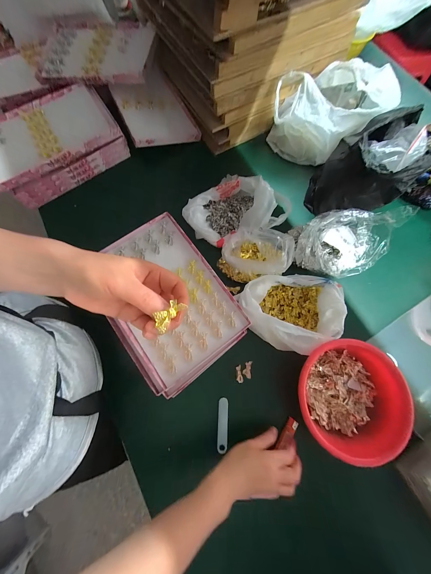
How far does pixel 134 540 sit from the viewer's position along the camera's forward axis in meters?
0.268

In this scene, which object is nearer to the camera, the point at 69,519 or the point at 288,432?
the point at 288,432

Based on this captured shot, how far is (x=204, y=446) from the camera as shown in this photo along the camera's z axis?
442mm

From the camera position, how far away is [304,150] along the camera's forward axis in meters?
0.542

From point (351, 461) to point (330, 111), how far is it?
2.240ft

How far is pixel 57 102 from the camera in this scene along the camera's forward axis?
53.1 centimetres

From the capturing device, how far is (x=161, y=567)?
24.7cm

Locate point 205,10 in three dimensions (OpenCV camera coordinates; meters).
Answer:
(-0.016, -0.496, 0.367)

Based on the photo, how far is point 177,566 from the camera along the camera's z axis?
0.251m

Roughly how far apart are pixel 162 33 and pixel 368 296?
0.786 metres

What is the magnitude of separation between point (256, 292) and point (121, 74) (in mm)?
757

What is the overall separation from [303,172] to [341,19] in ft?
0.978

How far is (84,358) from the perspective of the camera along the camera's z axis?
358 millimetres

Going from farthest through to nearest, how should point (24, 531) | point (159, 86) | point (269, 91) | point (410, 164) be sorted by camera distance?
1. point (24, 531)
2. point (159, 86)
3. point (269, 91)
4. point (410, 164)

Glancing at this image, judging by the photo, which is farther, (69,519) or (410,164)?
(69,519)

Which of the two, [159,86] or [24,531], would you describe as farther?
[24,531]

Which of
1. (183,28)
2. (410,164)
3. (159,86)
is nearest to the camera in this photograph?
(410,164)

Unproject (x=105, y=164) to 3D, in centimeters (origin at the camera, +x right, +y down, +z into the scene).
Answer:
(-28.5, -32.2, 55.9)

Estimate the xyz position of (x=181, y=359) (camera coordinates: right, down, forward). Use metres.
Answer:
(-0.059, 0.128, 0.386)

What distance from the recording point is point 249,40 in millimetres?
377

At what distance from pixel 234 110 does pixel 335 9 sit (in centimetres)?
26.8

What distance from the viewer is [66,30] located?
0.598m

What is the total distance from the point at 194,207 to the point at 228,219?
86mm
